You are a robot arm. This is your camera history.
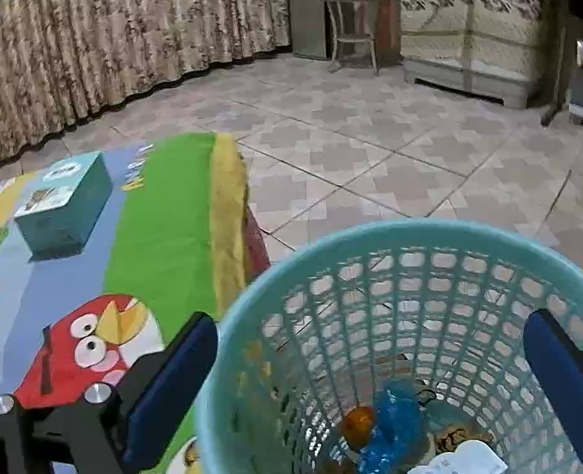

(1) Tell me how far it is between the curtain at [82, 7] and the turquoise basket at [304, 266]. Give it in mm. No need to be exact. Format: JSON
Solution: {"value_mm": 2438}
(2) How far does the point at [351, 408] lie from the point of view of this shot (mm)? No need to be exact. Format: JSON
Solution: {"value_mm": 366}
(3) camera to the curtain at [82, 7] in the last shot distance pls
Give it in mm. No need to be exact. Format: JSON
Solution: {"value_mm": 1800}
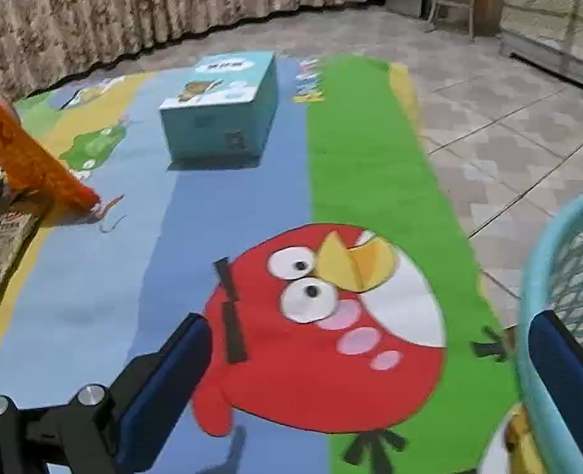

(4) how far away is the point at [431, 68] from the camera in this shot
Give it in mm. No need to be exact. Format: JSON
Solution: {"value_mm": 1587}
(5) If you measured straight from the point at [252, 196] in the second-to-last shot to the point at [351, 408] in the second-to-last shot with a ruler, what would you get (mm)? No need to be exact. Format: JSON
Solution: {"value_mm": 962}
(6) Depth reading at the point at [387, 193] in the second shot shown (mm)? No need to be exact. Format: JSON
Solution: {"value_mm": 236}
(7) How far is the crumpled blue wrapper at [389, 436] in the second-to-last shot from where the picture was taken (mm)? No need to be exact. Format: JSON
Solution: {"value_mm": 302}
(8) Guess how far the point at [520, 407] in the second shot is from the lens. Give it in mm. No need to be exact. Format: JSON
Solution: {"value_mm": 129}
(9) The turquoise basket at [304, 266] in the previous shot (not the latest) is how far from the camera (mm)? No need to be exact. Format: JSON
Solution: {"value_mm": 253}
